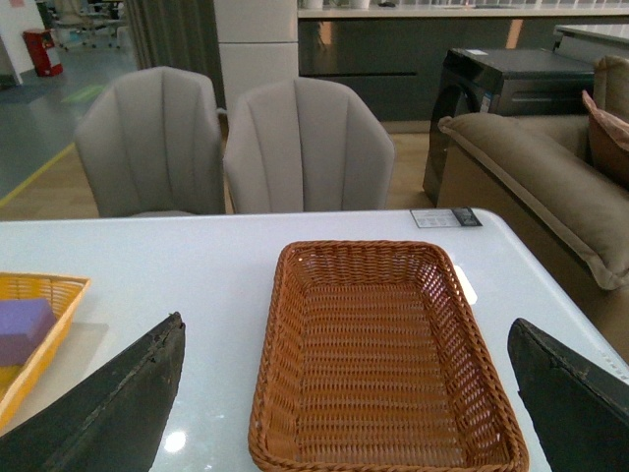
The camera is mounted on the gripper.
In camera coordinates, pixel (276,151) has a depth of 40.3 inches.
The vector from pixel (240,419) to pixel (276,151) has a length of 28.5 inches.
Between pixel (240,419) and pixel (47,280), the more distant from the lens is pixel (47,280).
Depth-wise, of pixel (370,182) and pixel (236,366), the nearer is pixel (236,366).
The camera depth at pixel (165,297) is 24.1 inches.
The distance from pixel (370,182) to pixel (236,366) is 25.8 inches.
Judging by eye, pixel (301,160) is 41.2 inches from the camera.
